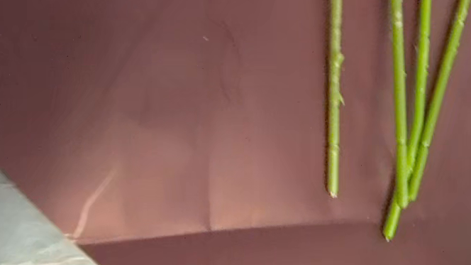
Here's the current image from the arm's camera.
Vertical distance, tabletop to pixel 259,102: 0 mm
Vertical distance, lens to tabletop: 183 mm
